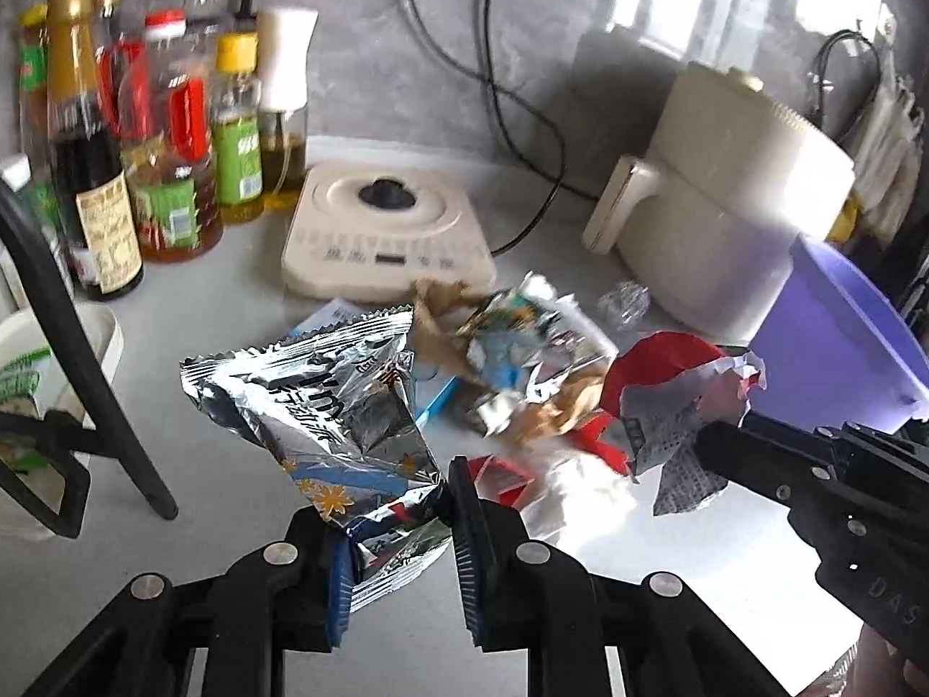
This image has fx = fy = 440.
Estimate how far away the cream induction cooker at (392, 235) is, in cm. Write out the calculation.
Actual size ~ 17.3 cm
Edges: (290, 228), (486, 243)
Apparent size = sqrt((486 - 290)**2 + (243 - 228)**2) = 197 px
Distance = focal length * actual size / apparent size = 440 * 17.3 / 197 = 38.6 cm
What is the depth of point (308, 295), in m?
0.323
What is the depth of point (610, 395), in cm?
14.6
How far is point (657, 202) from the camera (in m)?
0.378
